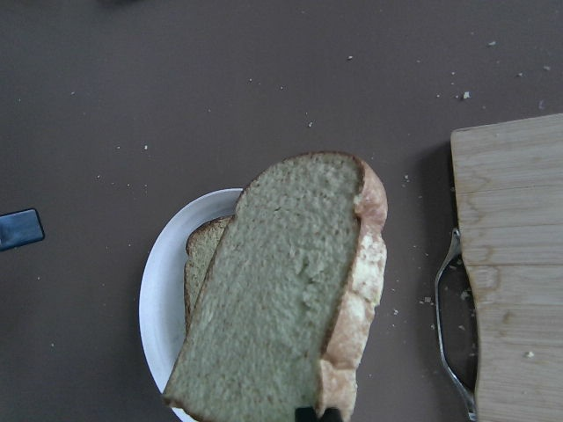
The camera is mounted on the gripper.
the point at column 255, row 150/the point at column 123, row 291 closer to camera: point at column 255, row 150
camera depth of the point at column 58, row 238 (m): 0.466
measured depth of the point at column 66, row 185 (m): 0.464
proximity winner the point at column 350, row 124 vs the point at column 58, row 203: point at column 350, row 124
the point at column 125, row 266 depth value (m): 0.412
